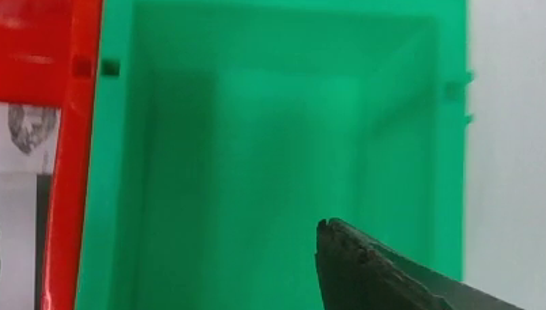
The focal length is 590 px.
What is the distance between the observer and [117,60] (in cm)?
19.3

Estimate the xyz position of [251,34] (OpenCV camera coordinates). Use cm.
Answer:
(-0.9, -4.6, 22.8)

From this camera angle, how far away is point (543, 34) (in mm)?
295

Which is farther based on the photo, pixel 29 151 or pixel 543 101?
pixel 543 101

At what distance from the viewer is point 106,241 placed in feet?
0.595

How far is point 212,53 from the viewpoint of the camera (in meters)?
0.248

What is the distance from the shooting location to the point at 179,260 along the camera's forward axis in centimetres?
25.7

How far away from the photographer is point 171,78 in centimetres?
26.6

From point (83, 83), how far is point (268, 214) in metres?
0.108

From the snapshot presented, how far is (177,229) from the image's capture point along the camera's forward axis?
0.849ft

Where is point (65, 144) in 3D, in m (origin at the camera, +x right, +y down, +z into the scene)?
(-0.069, -0.003, 0.186)

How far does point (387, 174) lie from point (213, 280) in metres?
0.086

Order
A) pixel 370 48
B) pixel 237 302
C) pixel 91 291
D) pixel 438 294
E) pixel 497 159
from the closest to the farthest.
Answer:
pixel 438 294, pixel 91 291, pixel 370 48, pixel 237 302, pixel 497 159

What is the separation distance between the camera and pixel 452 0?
0.688ft

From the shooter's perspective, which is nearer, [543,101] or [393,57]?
[393,57]

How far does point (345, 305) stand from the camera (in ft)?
0.432

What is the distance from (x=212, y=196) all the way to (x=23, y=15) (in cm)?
11.1

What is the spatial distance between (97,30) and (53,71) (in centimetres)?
7.1

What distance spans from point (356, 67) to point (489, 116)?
2.78 inches

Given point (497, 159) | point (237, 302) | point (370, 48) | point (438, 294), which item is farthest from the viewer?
point (497, 159)

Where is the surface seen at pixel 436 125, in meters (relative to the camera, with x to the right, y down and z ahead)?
(0.051, -0.009, 0.202)

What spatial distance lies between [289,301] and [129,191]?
3.69 inches

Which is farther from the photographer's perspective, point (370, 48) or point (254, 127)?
point (254, 127)
